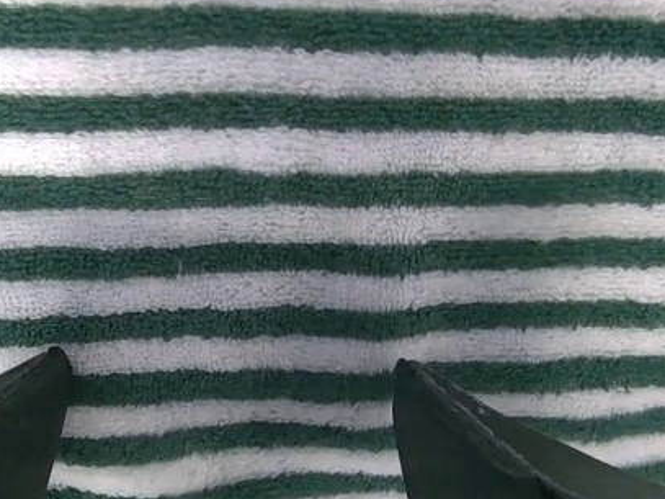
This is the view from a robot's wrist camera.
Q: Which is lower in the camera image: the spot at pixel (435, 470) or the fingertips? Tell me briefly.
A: The spot at pixel (435, 470) is lower in the camera image.
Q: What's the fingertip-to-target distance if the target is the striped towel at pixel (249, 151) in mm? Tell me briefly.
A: approx 50mm
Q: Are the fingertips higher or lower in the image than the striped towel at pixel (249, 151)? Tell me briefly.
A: In the image, the fingertips appear lower than the striped towel at pixel (249, 151).
